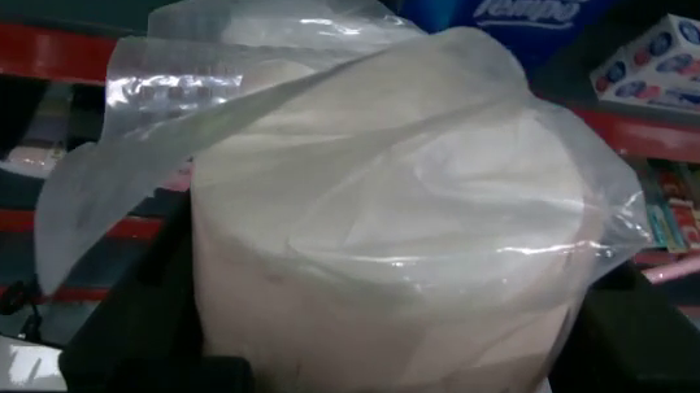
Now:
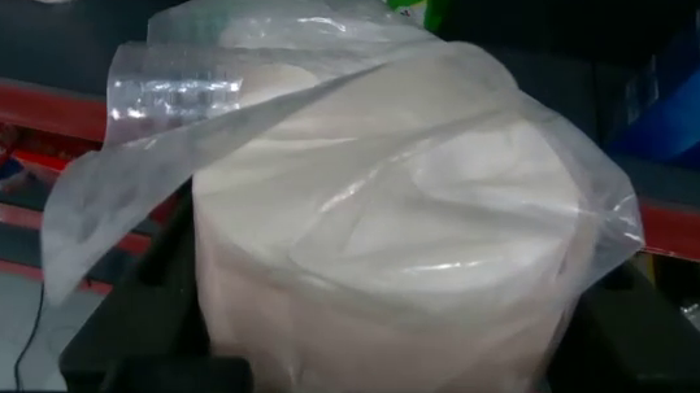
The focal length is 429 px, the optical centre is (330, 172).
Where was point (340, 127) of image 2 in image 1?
moved
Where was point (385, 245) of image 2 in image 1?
moved
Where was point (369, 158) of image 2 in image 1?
moved
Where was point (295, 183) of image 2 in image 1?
moved
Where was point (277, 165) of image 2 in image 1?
moved
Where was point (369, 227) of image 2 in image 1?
moved
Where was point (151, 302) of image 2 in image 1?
on the gripper
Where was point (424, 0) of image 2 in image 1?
out of view
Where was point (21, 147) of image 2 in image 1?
out of view
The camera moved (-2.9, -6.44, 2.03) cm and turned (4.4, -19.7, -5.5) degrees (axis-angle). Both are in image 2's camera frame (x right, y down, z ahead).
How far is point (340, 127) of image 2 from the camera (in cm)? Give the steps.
Same point in image 1: it moved, so can't triangulate
Depth: about 8.5 cm
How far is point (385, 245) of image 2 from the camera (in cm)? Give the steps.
Same point in image 1: it moved, so can't triangulate
Depth: about 7.1 cm
